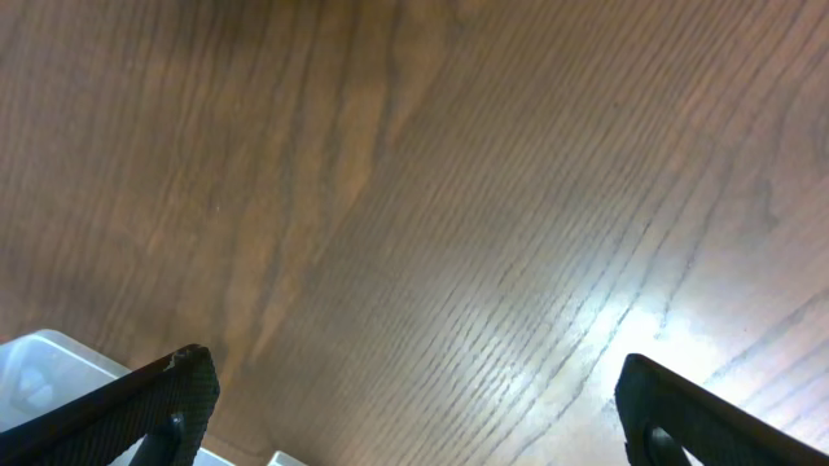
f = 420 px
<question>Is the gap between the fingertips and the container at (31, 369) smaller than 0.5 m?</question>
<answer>yes</answer>
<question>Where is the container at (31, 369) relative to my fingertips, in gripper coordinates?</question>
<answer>0.239 m to the left / 0.117 m down / 0.128 m forward</answer>
